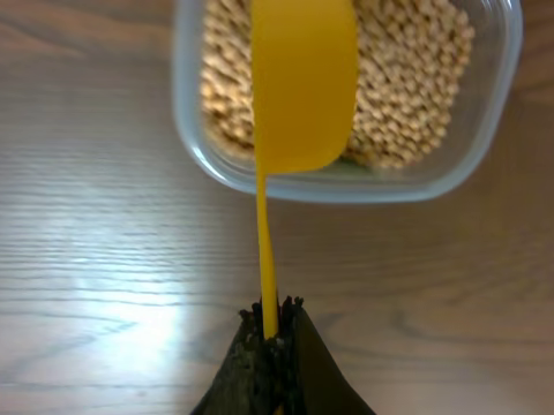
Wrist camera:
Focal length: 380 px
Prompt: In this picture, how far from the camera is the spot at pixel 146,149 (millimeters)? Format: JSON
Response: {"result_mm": 228}

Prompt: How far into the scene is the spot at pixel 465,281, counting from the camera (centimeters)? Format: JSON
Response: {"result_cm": 33.2}

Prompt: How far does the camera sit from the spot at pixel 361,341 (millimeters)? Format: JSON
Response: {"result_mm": 330}

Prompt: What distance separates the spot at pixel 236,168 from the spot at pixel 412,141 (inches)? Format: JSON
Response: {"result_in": 4.2}

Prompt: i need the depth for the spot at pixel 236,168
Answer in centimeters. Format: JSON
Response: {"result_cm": 17.6}

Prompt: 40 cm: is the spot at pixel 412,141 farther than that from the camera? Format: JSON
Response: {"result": false}

